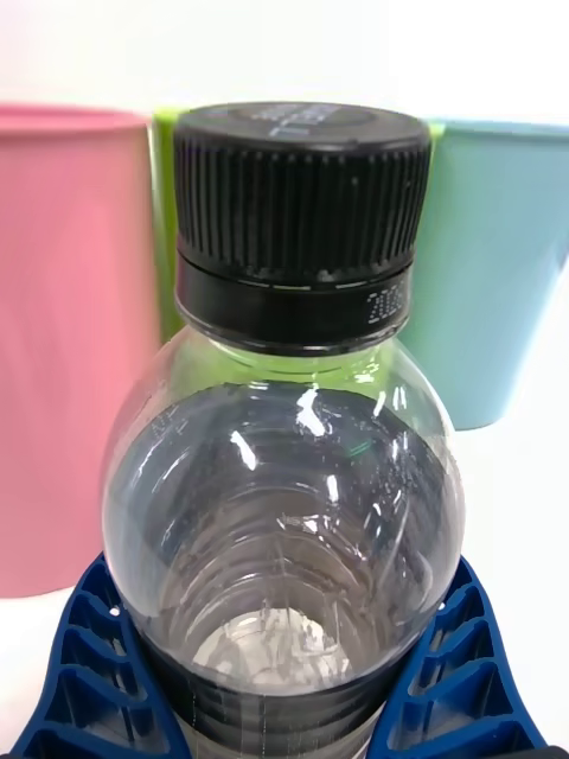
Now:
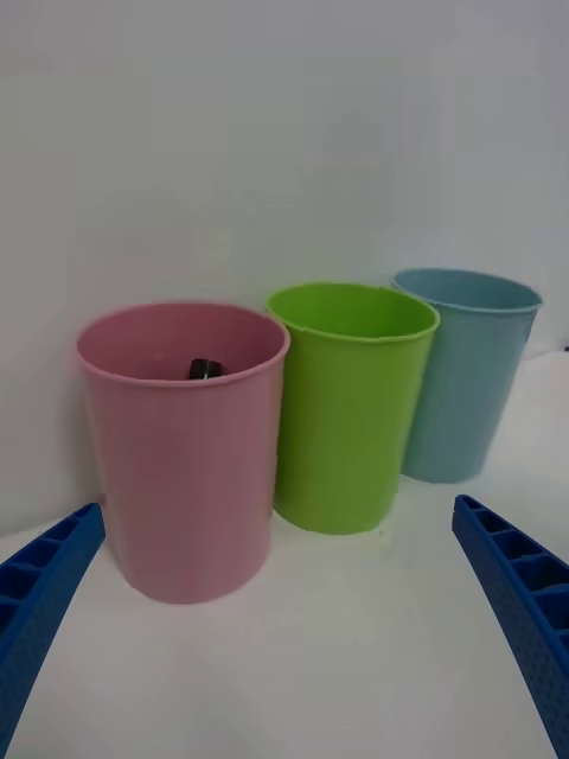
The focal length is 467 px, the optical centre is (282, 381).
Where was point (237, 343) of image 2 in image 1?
hidden
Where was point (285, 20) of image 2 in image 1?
out of view
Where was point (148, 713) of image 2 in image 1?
out of view
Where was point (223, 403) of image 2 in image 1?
out of view
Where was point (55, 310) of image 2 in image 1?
out of view
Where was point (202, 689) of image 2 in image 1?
out of view
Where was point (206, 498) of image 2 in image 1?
out of view
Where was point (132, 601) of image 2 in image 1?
out of view
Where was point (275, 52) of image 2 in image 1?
out of view
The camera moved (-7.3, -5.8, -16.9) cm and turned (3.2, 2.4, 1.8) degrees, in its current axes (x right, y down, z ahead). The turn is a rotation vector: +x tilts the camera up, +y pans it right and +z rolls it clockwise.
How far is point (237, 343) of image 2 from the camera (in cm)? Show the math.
Match in image 1: hidden, so can't triangulate
Depth by eye ≈ 43.6 cm
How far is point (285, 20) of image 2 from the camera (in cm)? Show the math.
Match in image 1: out of view, so can't triangulate
Depth by eye ≈ 40.1 cm
